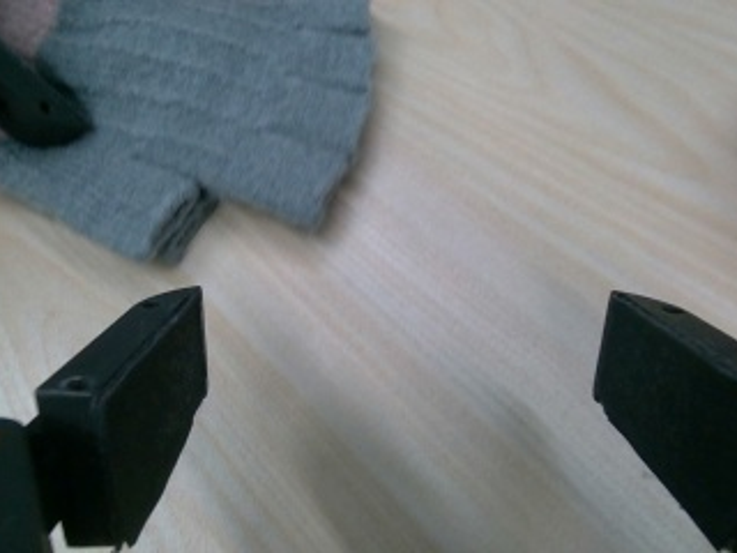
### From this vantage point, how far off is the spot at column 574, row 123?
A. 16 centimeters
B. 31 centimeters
A

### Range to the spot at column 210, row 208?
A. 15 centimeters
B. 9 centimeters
A

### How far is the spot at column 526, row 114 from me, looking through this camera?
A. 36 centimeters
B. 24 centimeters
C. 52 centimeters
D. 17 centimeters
D

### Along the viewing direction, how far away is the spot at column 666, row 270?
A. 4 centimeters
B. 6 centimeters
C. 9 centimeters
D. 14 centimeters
D

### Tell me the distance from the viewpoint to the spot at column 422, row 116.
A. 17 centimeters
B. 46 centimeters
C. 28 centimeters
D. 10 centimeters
A

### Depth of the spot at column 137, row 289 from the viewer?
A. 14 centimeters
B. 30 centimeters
A

